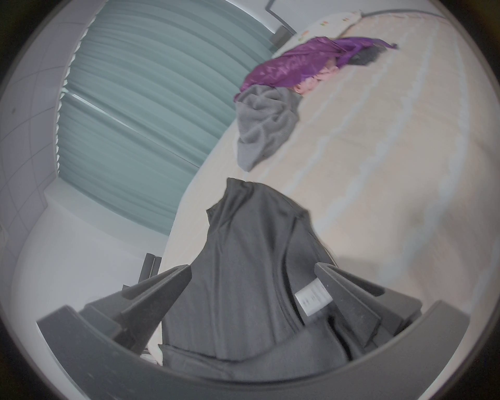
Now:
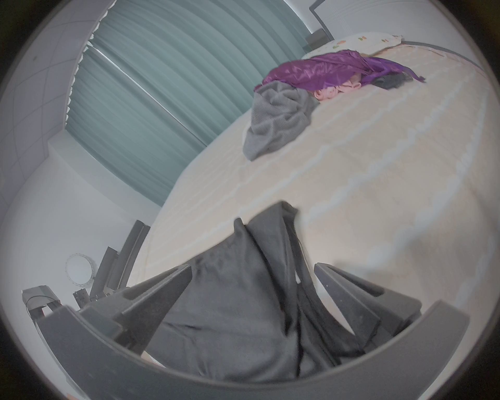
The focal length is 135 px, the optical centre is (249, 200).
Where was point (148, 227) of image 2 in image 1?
[159, 258]
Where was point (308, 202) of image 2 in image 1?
[322, 202]
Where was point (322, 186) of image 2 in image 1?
[333, 180]
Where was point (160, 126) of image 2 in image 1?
[151, 157]
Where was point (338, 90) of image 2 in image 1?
[317, 79]
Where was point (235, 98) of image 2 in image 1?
[217, 114]
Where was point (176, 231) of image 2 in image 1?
[188, 259]
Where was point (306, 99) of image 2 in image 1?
[288, 96]
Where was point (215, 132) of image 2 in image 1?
[206, 152]
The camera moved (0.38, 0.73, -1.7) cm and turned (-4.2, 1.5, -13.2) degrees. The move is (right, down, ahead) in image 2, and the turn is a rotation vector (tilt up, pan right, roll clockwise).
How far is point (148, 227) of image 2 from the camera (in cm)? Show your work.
Match in image 1: (159, 258)
Lens distortion: too large to triangulate
Estimated depth ≈ 197.9 cm
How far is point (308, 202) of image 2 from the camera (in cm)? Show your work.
Match in image 1: (322, 202)
Lens distortion: too large to triangulate
Estimated depth ≈ 16.1 cm
